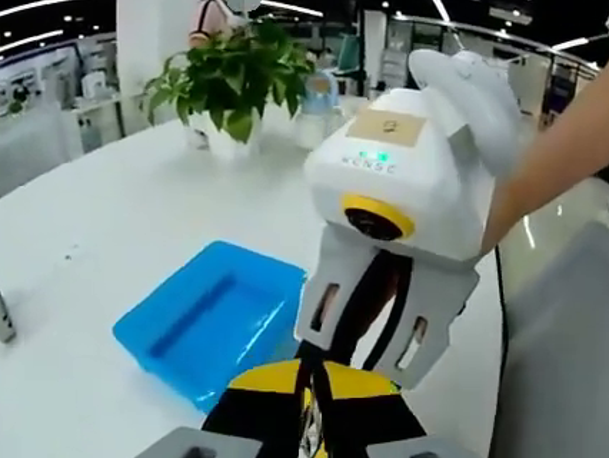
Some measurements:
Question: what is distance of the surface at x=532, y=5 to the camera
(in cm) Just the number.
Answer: 277.3

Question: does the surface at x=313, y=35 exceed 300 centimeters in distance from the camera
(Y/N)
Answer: Y

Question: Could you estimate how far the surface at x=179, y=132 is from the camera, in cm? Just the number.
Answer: 92.5

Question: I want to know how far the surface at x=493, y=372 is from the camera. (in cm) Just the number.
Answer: 24.3

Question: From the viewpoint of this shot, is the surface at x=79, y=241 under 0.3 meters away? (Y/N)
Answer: N

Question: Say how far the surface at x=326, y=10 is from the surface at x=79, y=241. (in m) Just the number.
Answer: 2.049

